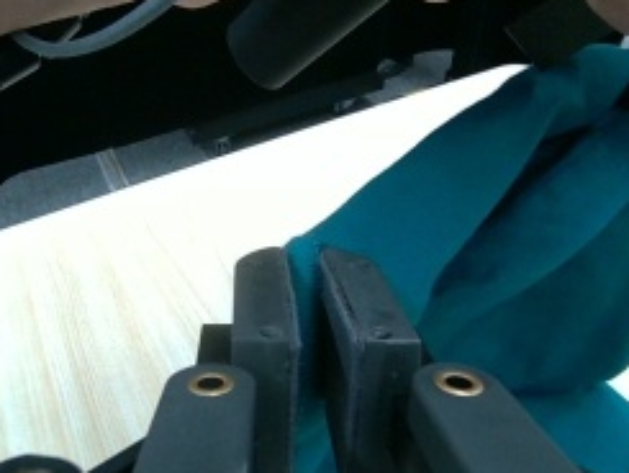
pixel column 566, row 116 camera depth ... 164 millimeters.
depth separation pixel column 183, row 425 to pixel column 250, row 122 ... 1402 millimeters.
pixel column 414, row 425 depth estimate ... 71 millimeters.
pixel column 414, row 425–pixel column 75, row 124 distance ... 1289 millimeters.
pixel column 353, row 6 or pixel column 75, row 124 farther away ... Pixel column 75, row 124.
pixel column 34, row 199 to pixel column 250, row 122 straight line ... 590 millimeters.
